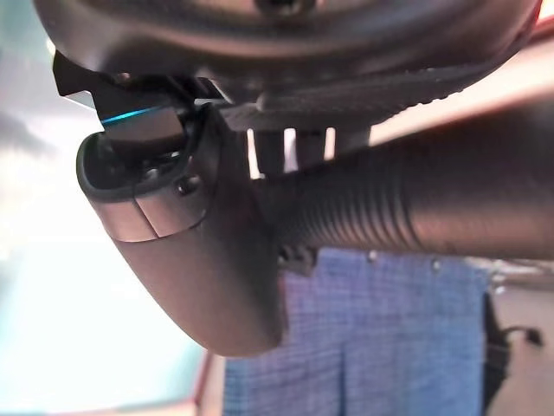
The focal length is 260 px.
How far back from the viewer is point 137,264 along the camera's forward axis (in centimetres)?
7.5

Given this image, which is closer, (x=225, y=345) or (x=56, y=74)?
(x=56, y=74)

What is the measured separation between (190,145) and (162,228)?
2.3cm

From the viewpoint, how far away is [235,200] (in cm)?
7.5

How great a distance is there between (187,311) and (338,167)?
6.9cm

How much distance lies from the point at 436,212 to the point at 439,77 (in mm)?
32

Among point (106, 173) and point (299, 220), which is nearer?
point (106, 173)

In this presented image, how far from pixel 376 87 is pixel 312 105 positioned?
0.048 feet

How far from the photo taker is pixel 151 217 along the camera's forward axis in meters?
0.065

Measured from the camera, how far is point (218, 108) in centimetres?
6.9

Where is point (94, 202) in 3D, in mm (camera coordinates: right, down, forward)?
(-42, -3, 61)

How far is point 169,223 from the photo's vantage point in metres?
0.067

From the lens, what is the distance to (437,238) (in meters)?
0.071

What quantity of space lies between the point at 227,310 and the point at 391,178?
66mm

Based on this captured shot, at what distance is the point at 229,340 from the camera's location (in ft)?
0.319

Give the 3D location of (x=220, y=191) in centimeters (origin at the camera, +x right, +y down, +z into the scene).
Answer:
(-1.5, -0.7, 7.0)

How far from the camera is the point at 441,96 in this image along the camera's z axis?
6.7 cm

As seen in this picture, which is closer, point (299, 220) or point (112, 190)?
point (112, 190)

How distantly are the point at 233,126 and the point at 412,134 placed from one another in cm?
5.7

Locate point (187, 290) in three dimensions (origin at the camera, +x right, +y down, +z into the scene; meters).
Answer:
(-0.027, 0.023, 0.081)

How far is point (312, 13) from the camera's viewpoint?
4.4 cm
